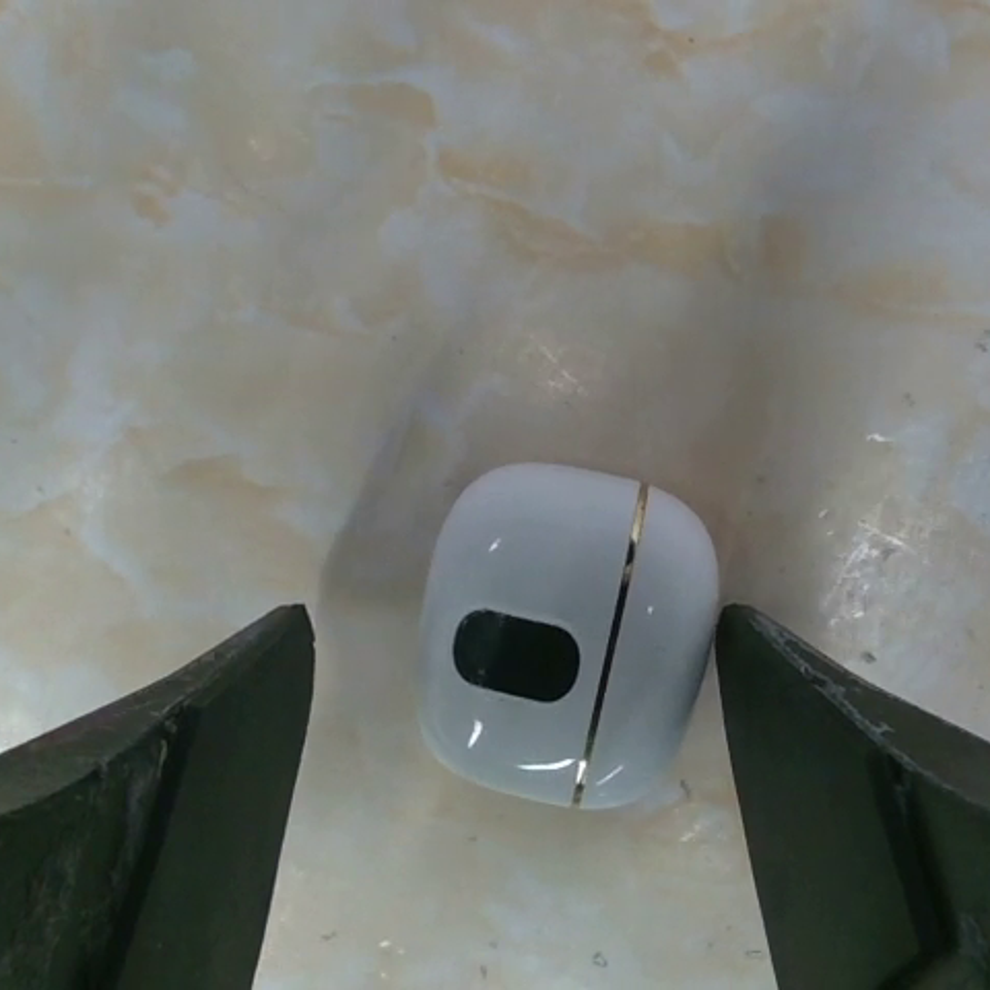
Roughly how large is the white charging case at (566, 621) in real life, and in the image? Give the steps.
Real size ≈ 5.1 cm
Opposite edges: (528, 796), (599, 474)
Apparent size = √((599 - 528)² + (796 - 474)²) = 330 px
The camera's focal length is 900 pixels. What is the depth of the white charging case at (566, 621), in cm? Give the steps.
Distance from the camera = focal length · real size / apparent size = 900 · 5.1 / 330 = 13.9 cm
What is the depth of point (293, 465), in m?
0.154
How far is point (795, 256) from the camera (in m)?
0.139
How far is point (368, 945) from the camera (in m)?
0.172
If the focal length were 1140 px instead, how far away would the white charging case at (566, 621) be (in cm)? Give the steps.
Distance from the camera = focal length · real size / apparent size = 1140 · 5.1 / 330 = 17.6 cm
